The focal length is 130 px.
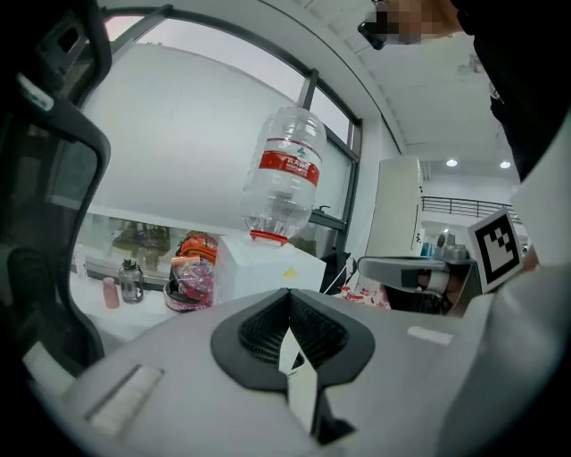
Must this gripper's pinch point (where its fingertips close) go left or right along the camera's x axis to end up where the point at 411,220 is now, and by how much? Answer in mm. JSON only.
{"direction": "right", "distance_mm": 1080}

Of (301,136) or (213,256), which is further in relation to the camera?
(213,256)

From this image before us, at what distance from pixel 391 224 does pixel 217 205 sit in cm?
144.7

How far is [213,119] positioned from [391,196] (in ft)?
5.240

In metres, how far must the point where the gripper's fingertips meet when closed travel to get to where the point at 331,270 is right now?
1.023

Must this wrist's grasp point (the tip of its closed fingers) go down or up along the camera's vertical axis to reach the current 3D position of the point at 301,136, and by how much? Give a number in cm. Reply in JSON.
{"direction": "up", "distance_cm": 31.4}

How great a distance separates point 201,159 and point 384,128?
2132mm

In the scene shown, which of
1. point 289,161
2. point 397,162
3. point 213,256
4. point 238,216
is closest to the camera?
point 289,161

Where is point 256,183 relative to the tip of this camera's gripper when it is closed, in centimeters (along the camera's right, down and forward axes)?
(-9.3, -16.9, 24.0)

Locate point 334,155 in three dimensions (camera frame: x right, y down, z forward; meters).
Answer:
(0.476, -0.729, 1.266)

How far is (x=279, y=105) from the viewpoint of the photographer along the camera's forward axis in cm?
87.6

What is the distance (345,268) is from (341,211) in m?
0.670

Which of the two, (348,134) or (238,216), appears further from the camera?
(348,134)

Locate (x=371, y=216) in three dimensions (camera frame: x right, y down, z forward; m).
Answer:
(0.853, -0.100, 1.253)

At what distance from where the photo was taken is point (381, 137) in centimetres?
125.4

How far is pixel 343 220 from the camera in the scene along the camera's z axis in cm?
140.9

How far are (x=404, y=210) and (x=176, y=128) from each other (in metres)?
1.839

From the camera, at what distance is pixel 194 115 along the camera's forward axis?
59.9 centimetres

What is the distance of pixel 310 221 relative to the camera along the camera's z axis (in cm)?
119.6

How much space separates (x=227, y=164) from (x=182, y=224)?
46.4 cm

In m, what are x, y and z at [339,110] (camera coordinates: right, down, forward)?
(0.620, -1.401, 1.276)

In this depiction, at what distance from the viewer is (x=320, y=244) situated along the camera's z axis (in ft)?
4.576

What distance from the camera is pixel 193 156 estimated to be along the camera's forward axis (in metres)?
0.661

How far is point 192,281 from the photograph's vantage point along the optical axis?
1.587 feet

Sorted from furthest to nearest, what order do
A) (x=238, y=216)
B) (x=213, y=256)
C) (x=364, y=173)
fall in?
(x=364, y=173) → (x=238, y=216) → (x=213, y=256)

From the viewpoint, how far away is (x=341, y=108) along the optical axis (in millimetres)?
1264

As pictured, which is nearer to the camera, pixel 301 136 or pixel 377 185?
pixel 301 136
